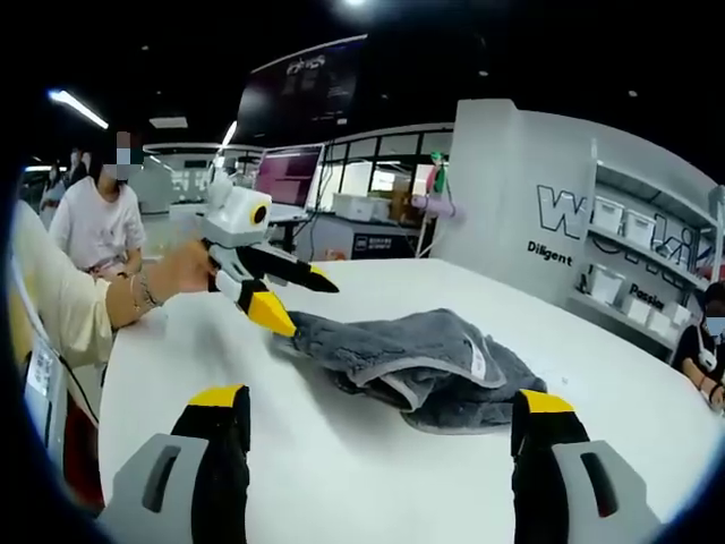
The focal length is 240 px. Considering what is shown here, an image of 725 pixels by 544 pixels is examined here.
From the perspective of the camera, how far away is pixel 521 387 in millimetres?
231

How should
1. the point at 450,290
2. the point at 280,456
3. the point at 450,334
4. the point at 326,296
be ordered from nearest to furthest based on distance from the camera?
1. the point at 280,456
2. the point at 450,334
3. the point at 326,296
4. the point at 450,290

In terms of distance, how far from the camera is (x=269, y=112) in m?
0.656

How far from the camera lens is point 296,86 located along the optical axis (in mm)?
581

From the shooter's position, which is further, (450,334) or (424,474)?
(450,334)

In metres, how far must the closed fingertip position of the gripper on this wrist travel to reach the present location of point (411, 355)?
0.066

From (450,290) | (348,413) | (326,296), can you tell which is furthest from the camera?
(450,290)

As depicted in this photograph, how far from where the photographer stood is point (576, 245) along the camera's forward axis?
5.862 feet

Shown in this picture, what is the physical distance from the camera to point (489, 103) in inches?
80.37

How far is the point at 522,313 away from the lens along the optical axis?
2.025 ft

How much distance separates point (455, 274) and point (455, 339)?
0.697 m

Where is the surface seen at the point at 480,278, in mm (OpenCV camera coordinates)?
(447, -19, 951)

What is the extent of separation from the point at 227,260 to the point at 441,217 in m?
2.776

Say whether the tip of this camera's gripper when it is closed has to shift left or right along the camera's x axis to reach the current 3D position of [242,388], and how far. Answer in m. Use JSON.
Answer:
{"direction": "left", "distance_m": 0.076}

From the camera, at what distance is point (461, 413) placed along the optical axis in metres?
0.222

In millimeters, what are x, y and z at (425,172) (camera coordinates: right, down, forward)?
(806, -1780, 3544)

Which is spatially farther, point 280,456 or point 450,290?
point 450,290

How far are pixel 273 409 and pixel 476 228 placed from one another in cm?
269.2

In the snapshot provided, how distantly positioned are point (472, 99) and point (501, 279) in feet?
7.503

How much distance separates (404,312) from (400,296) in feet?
0.289

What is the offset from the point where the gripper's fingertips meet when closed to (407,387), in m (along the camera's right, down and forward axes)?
(0.015, 0.030, 0.055)

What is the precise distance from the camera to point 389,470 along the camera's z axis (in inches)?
6.41

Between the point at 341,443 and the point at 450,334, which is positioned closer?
the point at 341,443

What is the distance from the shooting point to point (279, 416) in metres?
0.199

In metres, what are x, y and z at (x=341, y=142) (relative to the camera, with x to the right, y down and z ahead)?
(-0.832, -3.432, 5.104)

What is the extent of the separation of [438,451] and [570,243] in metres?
2.596

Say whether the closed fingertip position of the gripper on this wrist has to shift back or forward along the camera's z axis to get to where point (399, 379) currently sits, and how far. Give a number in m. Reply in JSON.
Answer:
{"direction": "forward", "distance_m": 0.057}
